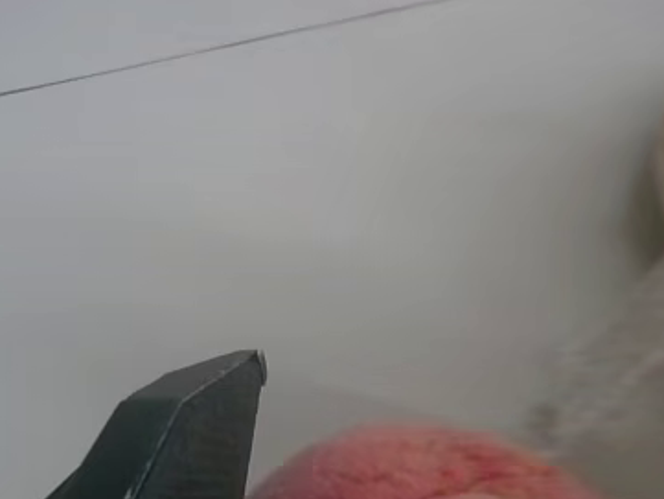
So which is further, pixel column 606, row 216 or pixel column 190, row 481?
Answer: It's pixel column 606, row 216.
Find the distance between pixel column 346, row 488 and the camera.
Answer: About 89 millimetres from the camera.
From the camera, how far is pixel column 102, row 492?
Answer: 64 millimetres from the camera.
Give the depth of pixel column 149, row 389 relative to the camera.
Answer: Around 80 millimetres.
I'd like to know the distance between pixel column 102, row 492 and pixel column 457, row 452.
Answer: approx 47 millimetres
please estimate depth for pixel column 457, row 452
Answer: 93 millimetres, roughly.
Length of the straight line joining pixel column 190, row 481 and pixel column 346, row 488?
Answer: approx 23 millimetres
